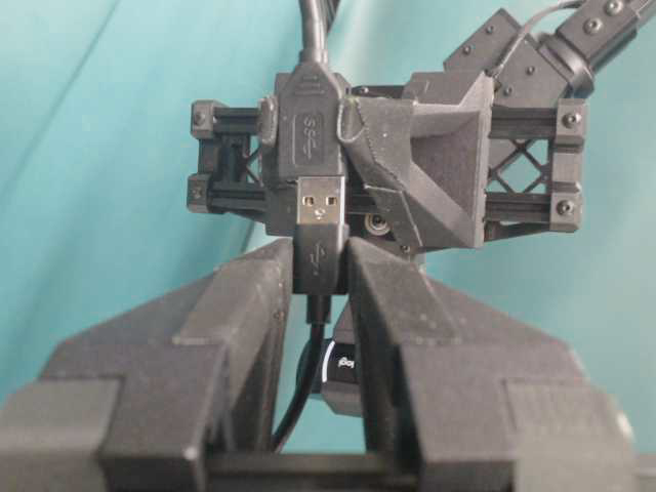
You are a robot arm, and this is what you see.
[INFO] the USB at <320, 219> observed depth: 16.4 centimeters
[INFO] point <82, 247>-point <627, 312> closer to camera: point <82, 247>
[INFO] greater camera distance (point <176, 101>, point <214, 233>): point <214, 233>
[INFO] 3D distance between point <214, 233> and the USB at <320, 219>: 49.3 centimeters
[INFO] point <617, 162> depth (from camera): 75.9 centimeters
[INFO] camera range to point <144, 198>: 50.1 centimeters
